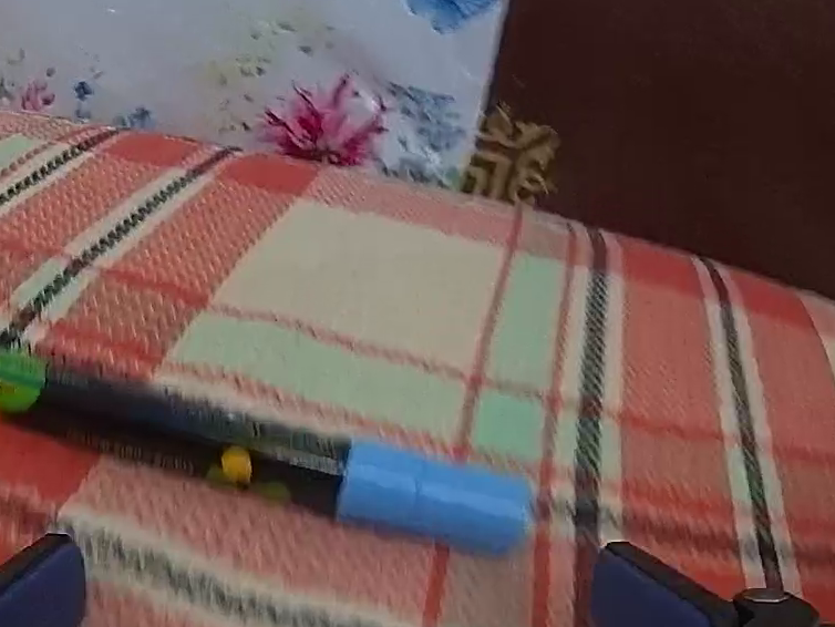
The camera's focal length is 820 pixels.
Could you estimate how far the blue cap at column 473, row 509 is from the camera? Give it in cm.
16.9 cm
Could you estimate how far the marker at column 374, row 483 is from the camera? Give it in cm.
16.8 cm
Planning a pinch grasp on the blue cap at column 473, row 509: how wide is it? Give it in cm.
1.6 cm
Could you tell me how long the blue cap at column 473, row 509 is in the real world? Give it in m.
0.041 m
